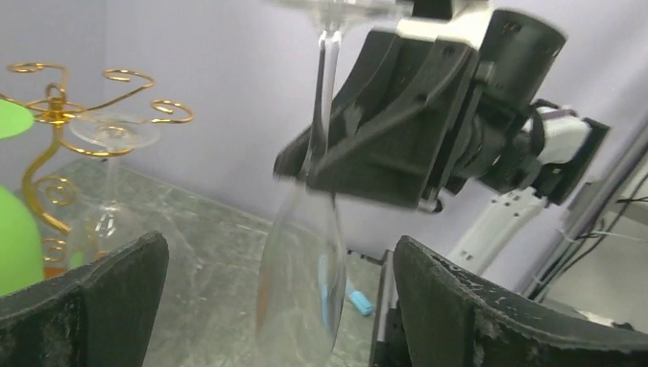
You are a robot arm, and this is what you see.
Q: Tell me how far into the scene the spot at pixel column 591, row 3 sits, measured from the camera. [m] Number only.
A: 0.661
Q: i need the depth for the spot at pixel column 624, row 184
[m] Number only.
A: 0.732
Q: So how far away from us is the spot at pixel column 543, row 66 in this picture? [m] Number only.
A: 0.309
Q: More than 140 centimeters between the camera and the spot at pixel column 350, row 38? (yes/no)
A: no
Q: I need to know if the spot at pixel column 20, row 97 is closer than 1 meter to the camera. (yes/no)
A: yes
